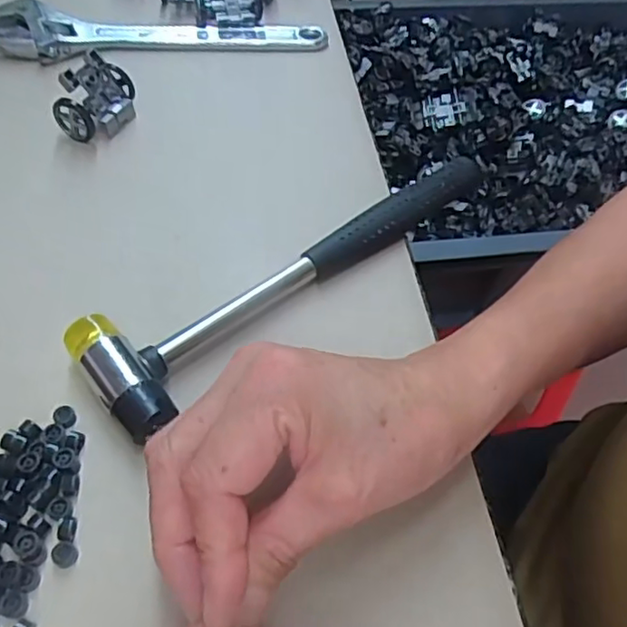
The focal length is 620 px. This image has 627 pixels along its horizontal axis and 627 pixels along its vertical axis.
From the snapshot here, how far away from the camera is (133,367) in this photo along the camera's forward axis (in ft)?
0.880

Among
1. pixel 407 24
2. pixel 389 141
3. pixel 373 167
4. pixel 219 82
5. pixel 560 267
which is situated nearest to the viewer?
pixel 560 267

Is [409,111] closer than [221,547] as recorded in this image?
No

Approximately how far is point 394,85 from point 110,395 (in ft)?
1.628

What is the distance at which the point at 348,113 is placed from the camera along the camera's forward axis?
1.359 feet

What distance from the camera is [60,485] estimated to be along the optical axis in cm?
25.0

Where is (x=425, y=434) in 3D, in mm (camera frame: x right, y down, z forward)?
(39, 42, 217)

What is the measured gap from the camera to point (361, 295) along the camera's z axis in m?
0.324

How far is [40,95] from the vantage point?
411mm

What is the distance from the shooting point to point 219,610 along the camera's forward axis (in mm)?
195

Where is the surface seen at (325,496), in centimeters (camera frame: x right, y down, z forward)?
(0.4, 6.0, 20.4)

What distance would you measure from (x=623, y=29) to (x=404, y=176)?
0.431 m

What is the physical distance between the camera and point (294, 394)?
0.200 metres

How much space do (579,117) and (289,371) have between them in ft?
1.900

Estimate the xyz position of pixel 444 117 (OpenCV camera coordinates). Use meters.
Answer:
(0.129, -0.193, 0.614)

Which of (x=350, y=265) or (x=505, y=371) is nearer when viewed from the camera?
(x=505, y=371)

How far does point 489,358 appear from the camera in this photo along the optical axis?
0.805 ft

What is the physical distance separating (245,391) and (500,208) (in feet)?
1.467

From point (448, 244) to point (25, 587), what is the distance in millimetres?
394

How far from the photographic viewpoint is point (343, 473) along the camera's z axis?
0.663 ft

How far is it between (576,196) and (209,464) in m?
0.518

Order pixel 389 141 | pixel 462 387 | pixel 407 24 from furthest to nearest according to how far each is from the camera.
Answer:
pixel 407 24 > pixel 389 141 > pixel 462 387
